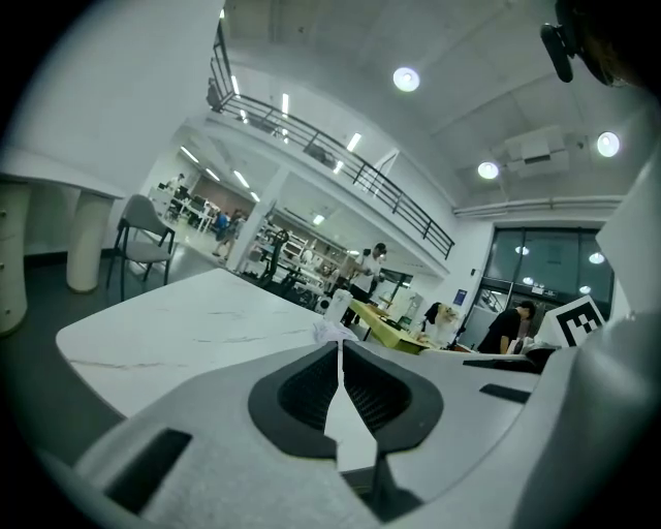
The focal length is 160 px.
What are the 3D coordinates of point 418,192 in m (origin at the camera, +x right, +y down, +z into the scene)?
(2.544, -2.162, 4.160)

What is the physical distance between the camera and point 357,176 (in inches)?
136.30

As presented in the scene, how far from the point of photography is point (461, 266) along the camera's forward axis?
410.3 centimetres

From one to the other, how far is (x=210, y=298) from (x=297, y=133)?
14.002 feet

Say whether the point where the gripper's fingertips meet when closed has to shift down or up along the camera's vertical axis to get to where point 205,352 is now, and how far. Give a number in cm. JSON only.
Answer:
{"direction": "down", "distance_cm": 11.9}

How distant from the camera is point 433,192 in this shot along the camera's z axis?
4329 mm

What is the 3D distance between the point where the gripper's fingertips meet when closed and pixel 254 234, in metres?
3.225

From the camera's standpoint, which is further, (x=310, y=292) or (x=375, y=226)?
(x=375, y=226)

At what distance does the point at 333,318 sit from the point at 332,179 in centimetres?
308.6

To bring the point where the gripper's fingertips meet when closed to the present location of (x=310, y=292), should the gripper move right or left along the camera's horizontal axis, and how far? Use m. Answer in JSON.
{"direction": "left", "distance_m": 0.513}

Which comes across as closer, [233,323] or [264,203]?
[233,323]

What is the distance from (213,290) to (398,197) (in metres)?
4.433

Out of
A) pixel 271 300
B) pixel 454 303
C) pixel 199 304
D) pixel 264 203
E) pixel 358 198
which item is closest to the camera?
pixel 199 304

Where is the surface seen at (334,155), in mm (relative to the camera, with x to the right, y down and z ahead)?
(-16, -2624, 3329)

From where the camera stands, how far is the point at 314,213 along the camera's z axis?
4672mm

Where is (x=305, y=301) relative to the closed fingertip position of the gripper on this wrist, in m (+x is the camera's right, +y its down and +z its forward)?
(-0.592, 0.686, 2.901)

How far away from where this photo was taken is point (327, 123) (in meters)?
4.247

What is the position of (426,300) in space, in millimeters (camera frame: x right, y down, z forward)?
(3041, 1211, 4709)

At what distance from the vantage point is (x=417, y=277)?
5449 millimetres

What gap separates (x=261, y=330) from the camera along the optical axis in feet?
1.378

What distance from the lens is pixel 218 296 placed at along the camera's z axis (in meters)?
0.448

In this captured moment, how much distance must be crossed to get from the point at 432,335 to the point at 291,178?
5401mm

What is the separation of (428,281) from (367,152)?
16.715 feet

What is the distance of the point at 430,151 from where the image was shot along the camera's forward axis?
3.765 m

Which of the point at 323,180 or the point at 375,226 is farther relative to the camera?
the point at 375,226

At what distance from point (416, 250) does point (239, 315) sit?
4.469 metres

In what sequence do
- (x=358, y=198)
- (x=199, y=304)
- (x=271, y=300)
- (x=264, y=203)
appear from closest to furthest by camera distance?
(x=199, y=304)
(x=271, y=300)
(x=264, y=203)
(x=358, y=198)
